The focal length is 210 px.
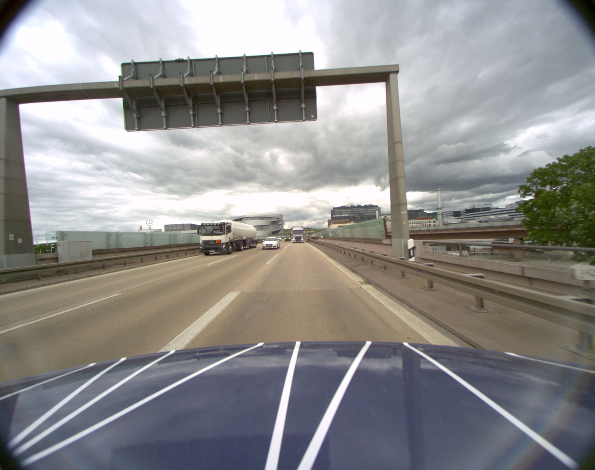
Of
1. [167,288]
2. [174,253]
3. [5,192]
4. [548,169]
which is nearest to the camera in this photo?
[167,288]

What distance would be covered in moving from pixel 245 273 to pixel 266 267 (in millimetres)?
1741

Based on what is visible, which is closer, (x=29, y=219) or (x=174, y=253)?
(x=29, y=219)

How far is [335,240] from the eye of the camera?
2344cm

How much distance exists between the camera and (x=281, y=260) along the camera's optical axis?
1377cm

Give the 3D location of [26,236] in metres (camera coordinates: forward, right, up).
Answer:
(8.47, -11.04, 0.03)

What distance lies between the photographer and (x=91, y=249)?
420 inches

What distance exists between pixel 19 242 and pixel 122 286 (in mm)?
4830

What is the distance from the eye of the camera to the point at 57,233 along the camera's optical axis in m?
9.73

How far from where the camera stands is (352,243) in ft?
51.9

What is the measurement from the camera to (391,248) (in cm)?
908

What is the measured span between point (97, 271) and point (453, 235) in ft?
311

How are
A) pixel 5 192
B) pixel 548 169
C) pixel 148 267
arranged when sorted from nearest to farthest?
pixel 5 192
pixel 148 267
pixel 548 169

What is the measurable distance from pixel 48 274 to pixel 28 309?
405cm

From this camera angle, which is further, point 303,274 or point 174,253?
point 174,253

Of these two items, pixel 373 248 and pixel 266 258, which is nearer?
pixel 373 248

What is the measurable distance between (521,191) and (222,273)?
37.8 m

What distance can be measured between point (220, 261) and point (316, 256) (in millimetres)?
6616

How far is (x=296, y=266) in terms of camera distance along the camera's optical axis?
10.8m

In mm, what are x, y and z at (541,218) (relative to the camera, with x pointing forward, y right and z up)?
(22519, 26214, 2004)

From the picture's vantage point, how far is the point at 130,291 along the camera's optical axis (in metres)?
6.88

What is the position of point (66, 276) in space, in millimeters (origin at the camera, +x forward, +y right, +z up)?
(9578, -10634, -1788)

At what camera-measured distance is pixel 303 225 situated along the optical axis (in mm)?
51136
